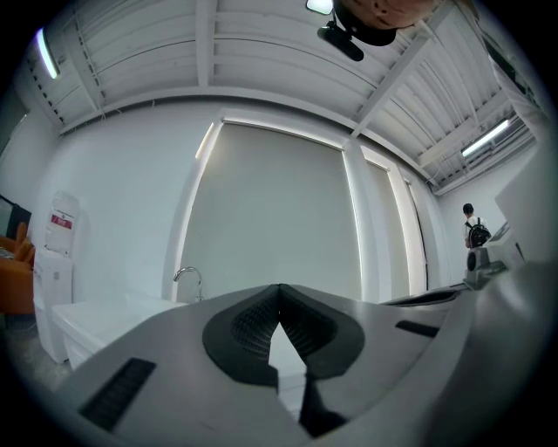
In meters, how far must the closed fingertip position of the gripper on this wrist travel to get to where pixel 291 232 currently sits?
0.88

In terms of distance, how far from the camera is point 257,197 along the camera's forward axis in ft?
3.29

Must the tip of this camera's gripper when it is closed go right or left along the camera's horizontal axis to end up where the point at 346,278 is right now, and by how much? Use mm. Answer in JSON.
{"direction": "right", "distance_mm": 568}

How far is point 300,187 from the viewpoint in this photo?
1.13 m

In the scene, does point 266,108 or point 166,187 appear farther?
point 266,108

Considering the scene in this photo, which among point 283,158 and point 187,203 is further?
point 283,158

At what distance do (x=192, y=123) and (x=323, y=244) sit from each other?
1.59 metres

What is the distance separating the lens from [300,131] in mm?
1311

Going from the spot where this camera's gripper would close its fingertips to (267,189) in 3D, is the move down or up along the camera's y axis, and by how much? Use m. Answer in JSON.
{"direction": "up", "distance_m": 0.329}

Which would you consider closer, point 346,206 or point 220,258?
point 220,258

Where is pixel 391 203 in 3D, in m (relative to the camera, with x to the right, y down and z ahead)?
(1.554, -0.262, 1.457)

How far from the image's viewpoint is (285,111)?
1.22 metres

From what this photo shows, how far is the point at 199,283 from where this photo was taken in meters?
0.56

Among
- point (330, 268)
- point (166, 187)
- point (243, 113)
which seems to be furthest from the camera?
point (243, 113)

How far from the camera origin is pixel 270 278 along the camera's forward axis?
0.85 metres

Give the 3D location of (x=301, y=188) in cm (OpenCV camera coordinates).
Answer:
(20.3, -30.8, 112.7)

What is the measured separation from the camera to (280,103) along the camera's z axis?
1203mm

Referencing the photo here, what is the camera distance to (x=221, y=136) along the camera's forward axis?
109.9cm

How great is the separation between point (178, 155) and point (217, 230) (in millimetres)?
653

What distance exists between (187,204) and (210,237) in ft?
0.96

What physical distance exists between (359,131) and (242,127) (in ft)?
4.64

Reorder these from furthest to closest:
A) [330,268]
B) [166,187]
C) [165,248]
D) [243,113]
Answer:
[243,113] → [330,268] → [166,187] → [165,248]

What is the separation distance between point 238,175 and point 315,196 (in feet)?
2.25

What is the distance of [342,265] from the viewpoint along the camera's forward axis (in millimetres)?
1008

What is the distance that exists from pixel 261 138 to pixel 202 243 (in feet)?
3.71

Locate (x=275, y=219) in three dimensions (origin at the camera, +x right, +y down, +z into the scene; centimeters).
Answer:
(-1.7, -2.6, 98.5)

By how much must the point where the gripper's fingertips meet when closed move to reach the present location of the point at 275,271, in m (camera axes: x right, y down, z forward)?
(-0.023, 0.285, 0.764)
